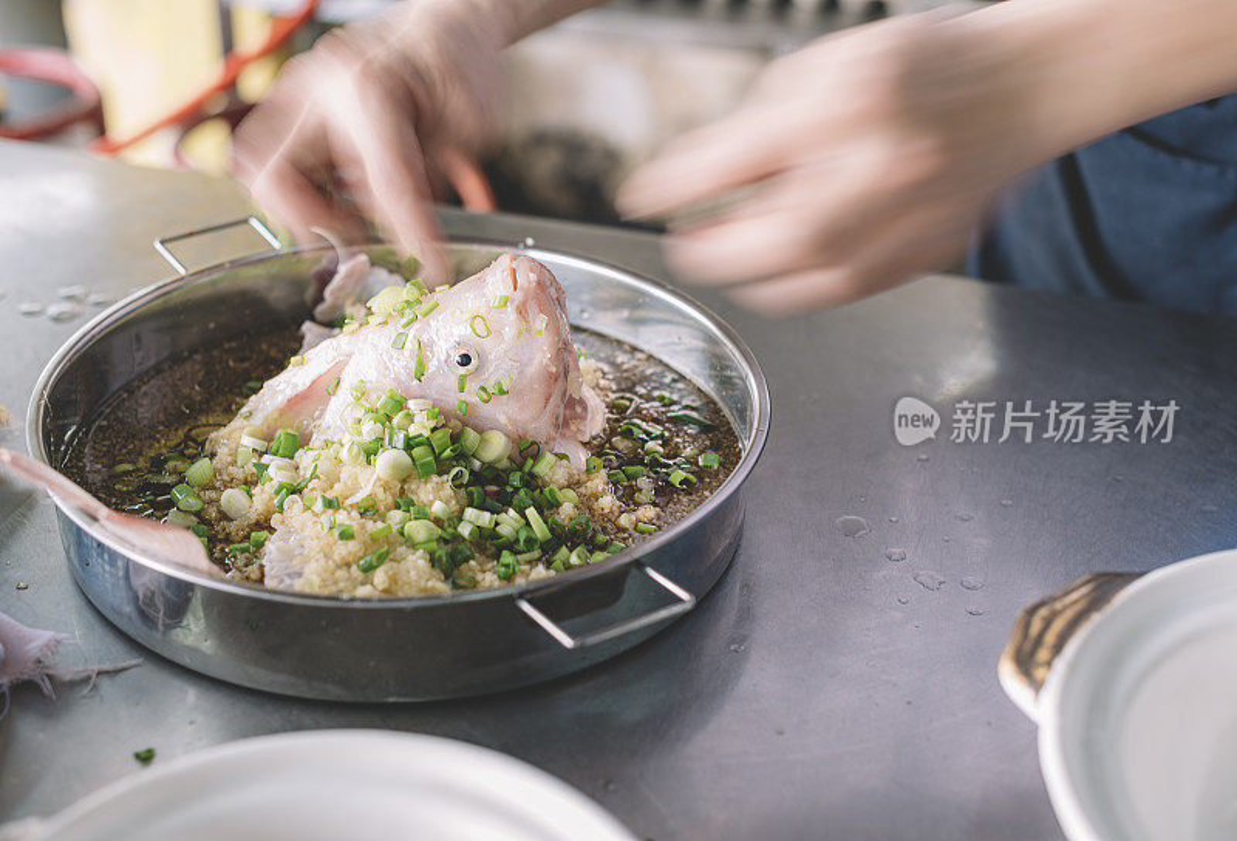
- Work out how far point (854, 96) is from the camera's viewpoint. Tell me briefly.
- Point (854, 96) has a depth from the camera of 665 mm.
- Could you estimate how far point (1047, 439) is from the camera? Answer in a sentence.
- Relative to the camera, point (1047, 439) sits at a depth of 865 mm.
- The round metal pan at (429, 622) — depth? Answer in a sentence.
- Relative to the camera, the round metal pan at (429, 622) sits at a depth of 637 mm.
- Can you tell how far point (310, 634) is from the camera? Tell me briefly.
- The distance from the camera to point (310, 634) is 642 mm.
